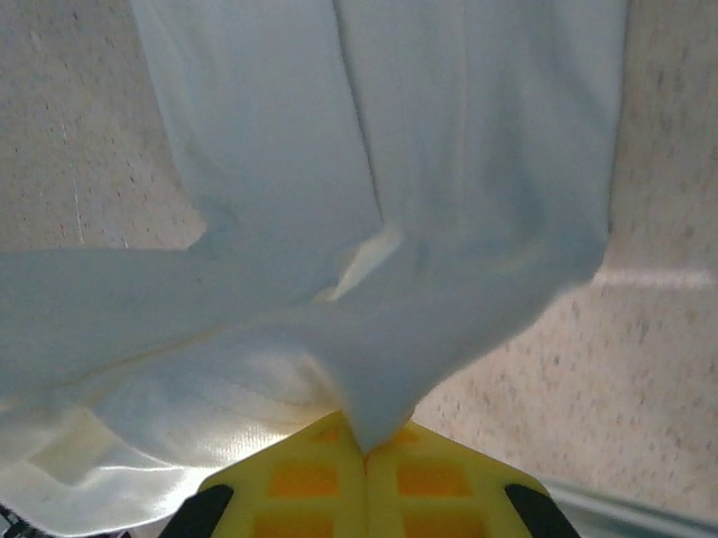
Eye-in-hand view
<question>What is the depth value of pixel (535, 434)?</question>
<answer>Approximately 23.4 centimeters.</answer>
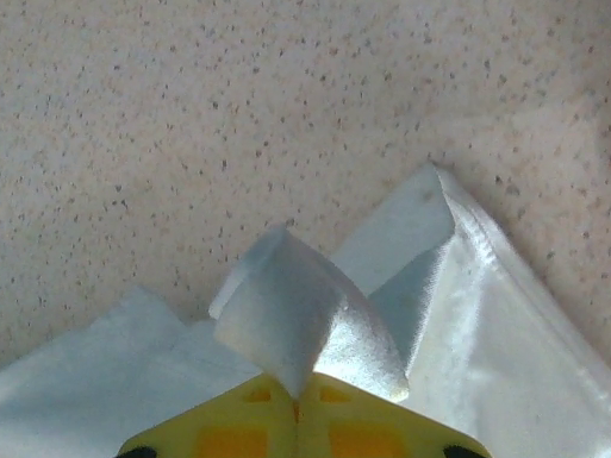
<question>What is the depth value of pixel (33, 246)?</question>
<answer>Approximately 29.3 centimeters.</answer>
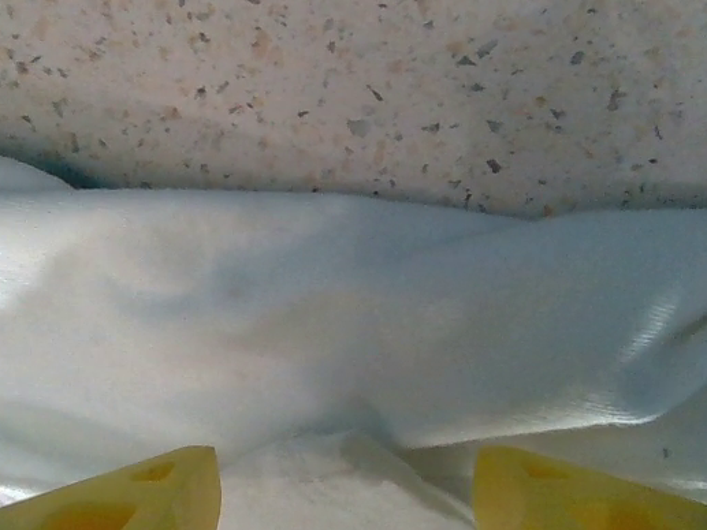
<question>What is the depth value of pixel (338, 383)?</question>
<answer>Approximately 12.1 centimeters.</answer>
